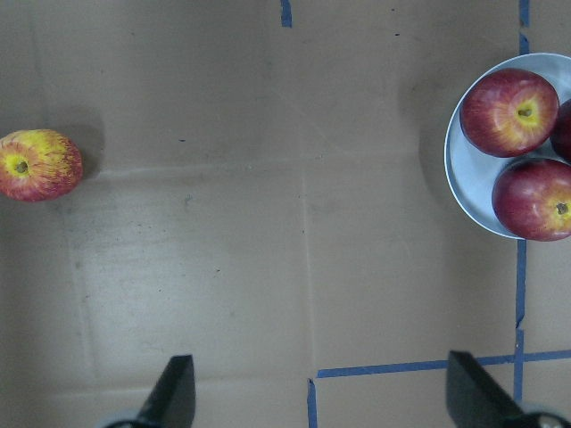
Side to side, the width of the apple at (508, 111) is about 3 inches.
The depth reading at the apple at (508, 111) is 14 inches.
